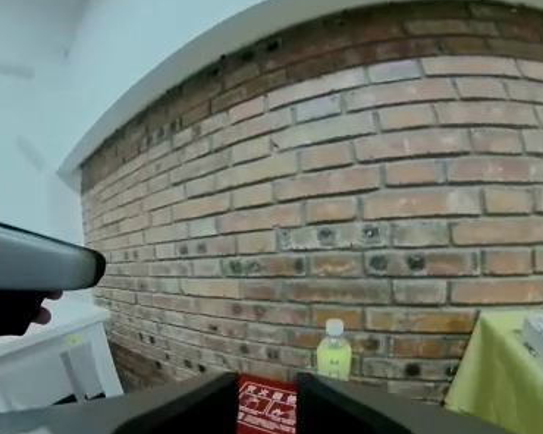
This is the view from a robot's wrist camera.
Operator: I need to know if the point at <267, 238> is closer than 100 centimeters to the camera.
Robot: yes
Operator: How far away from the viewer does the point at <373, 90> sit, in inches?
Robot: Around 17.5 inches.
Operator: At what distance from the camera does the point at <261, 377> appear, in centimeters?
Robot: Roughly 49.1 centimeters from the viewpoint.
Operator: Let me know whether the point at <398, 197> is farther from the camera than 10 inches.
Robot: yes
